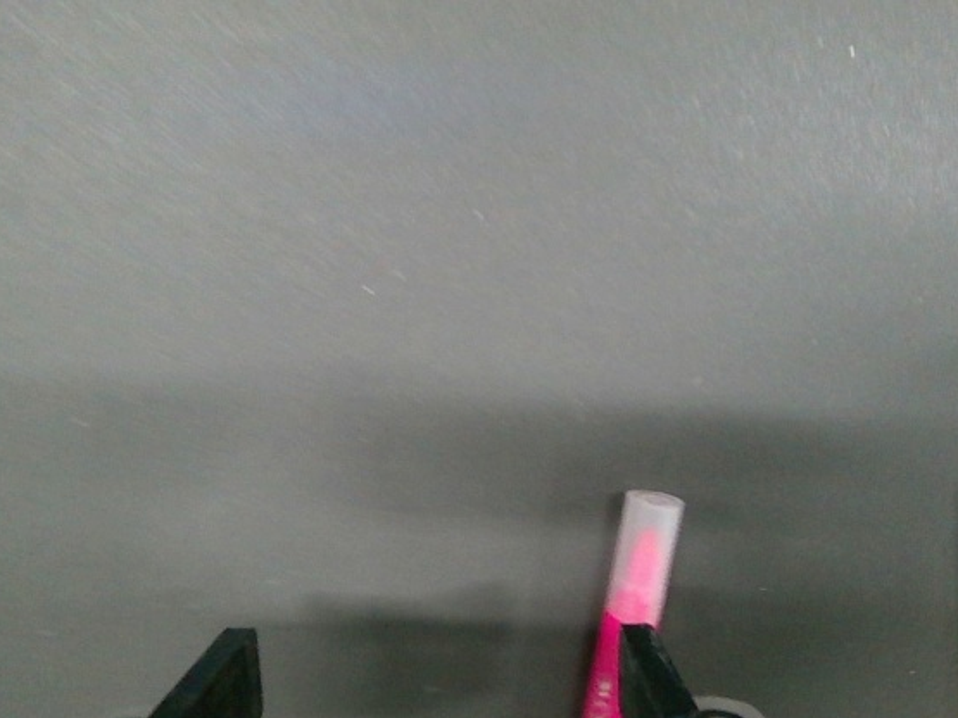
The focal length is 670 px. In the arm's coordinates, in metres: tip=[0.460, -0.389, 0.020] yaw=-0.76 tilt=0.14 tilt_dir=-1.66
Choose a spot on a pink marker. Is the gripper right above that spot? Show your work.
Pink marker: at (637, 582)
Spot straight below the gripper: (438, 621)
Gap right in the picture ~ 0.055 m
Gap up in the picture ~ 0.011 m
Picture right, in the arm's axes = (cos(yaw), sin(yaw)) = (cos(-0.76), sin(-0.76)) = (0.725, -0.689)
Picture up, in the arm's axes = (-sin(yaw), cos(yaw)) = (0.689, 0.725)
Move = gap right * picture right + gap up * picture up = 0.055 * (0.725, -0.689) + 0.011 * (0.689, 0.725) = (0.047, -0.030) m
Goal = tip + move = (0.460, -0.389) + (0.047, -0.030) = (0.507, -0.419) m
Length of the move = sqrt(0.047**2 + (-0.030)**2) = 0.056 m
Lined up (within 0.02 m)? 0.056 >= 0.02, so no
